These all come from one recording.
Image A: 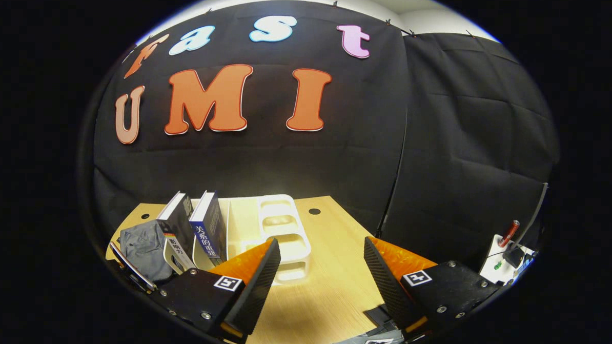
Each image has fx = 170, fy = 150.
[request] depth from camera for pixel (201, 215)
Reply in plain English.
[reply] About 25.9 centimetres.
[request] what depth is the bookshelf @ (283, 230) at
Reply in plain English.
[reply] The depth is 36.9 centimetres.
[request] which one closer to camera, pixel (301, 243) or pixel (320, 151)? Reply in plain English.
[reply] The nearer one is pixel (301, 243).
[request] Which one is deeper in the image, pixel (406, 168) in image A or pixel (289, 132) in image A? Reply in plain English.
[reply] Pixel (406, 168) in image A is more distant.
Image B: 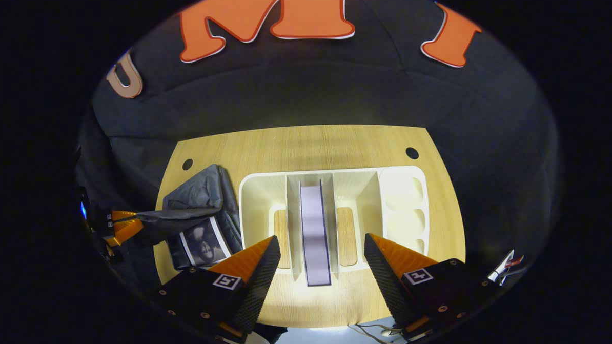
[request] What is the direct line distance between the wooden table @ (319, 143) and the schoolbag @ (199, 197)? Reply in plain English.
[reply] 41.1 centimetres or so.
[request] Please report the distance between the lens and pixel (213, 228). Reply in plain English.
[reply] It's about 35.4 centimetres away.
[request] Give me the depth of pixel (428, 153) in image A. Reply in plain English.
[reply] Roughly 63.2 centimetres from the viewpoint.
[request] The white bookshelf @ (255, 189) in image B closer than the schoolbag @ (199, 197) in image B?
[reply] yes
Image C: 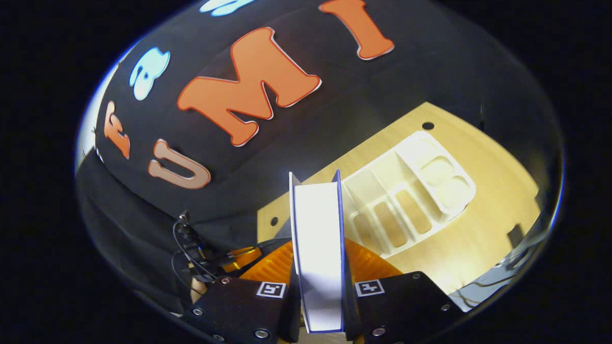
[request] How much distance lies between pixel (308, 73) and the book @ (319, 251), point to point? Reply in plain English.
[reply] About 44.1 centimetres, straight-line.
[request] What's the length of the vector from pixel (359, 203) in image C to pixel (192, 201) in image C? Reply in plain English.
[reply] Just about 75.4 centimetres.
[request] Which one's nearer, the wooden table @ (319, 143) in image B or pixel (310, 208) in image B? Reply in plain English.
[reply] Pixel (310, 208) in image B sits closer.
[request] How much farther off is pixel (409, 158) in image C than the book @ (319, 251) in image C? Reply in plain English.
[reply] Estimated 21.6 centimetres.
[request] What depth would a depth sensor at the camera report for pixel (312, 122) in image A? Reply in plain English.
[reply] Its depth is about 64.2 centimetres.
